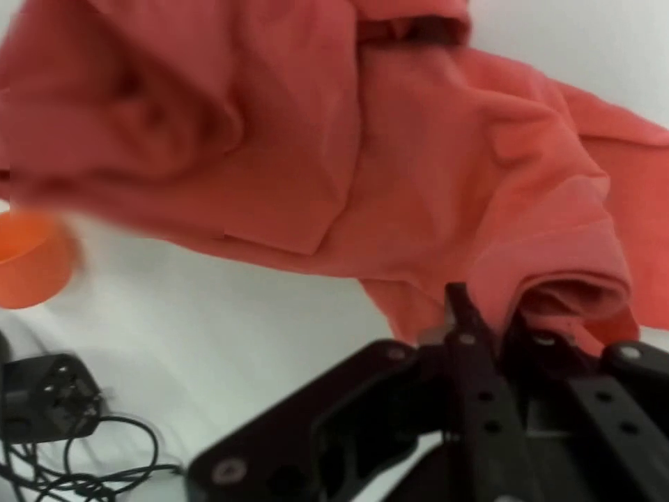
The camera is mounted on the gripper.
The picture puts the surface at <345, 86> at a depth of 211 mm.
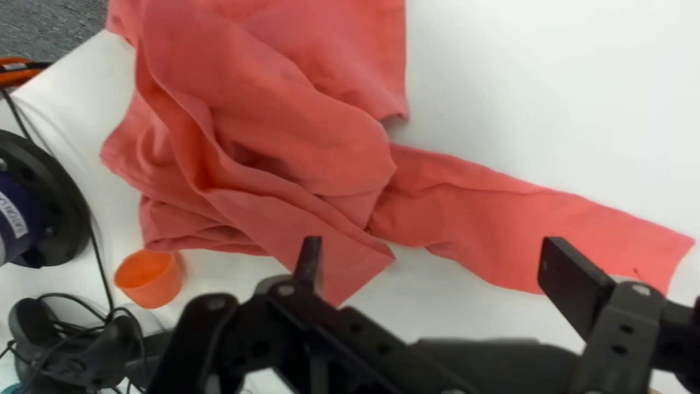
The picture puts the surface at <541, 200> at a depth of 307 mm.
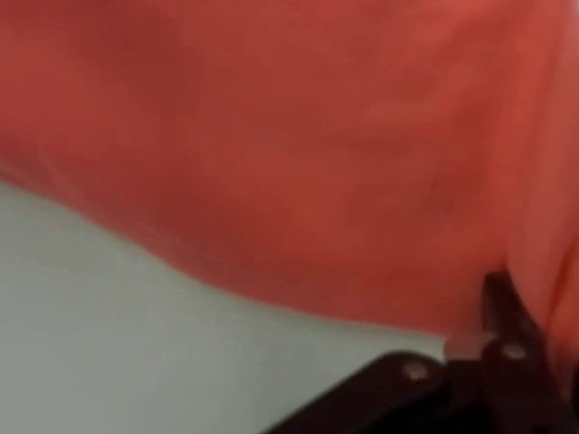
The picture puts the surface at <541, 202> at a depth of 138 mm.
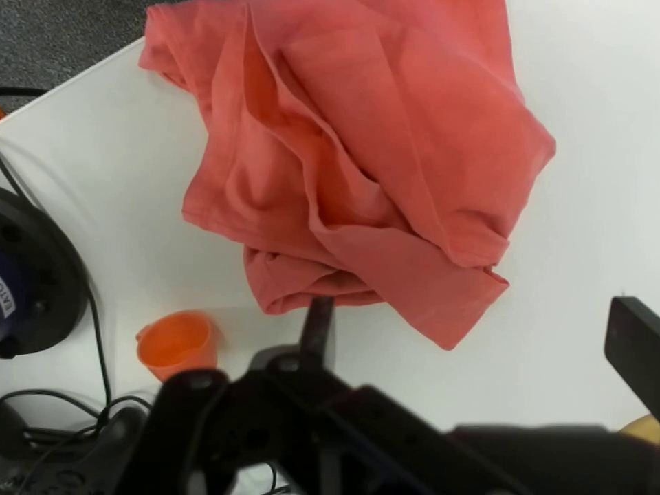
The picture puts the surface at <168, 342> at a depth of 425 mm.
